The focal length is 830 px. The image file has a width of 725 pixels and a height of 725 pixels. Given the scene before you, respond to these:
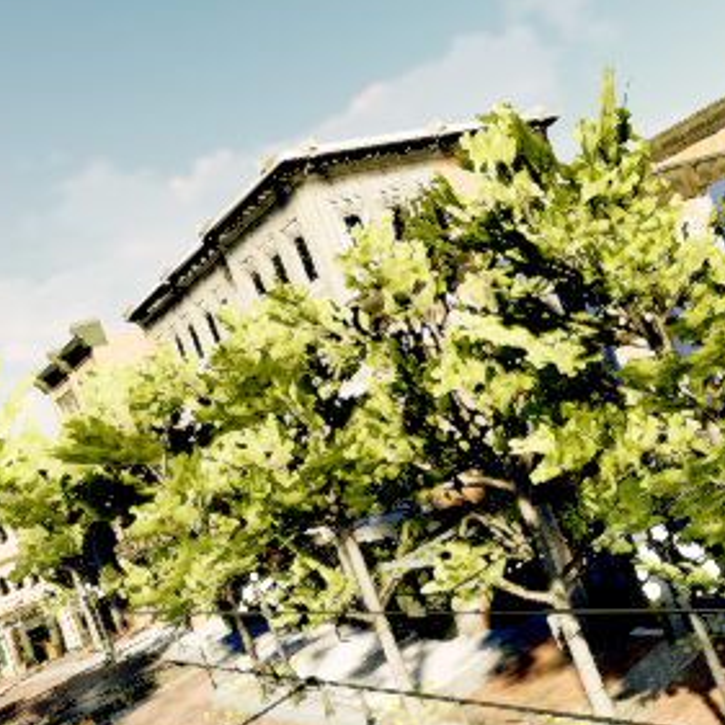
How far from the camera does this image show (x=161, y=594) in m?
25.8

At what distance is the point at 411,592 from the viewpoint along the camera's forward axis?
25.2 metres

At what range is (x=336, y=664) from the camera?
25846 millimetres

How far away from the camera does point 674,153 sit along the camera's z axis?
105ft

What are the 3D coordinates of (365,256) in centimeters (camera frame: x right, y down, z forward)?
(8, -190, 1440)

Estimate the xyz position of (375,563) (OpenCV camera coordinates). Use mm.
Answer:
(399, 4939, 21116)

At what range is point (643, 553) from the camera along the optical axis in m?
12.7

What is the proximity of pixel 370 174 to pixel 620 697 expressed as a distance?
1574 centimetres

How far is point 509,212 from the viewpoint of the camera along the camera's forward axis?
10.2 m

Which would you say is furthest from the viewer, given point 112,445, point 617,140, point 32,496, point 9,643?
point 9,643

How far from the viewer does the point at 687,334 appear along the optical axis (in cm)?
924

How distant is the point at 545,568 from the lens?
620 inches

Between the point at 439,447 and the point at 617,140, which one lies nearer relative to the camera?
the point at 617,140

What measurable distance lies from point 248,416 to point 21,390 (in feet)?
47.1

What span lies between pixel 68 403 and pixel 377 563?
3114cm

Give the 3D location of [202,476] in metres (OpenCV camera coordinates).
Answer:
(-4.71, 3.30, 25.59)

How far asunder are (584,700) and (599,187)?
11.7m

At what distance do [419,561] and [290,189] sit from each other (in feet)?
36.2

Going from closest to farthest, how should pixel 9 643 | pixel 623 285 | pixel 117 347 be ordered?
pixel 623 285 < pixel 117 347 < pixel 9 643

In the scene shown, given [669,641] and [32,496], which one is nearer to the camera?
[669,641]

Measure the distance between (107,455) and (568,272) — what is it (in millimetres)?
17726

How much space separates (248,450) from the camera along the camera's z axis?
1847 centimetres

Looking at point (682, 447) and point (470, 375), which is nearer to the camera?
point (682, 447)
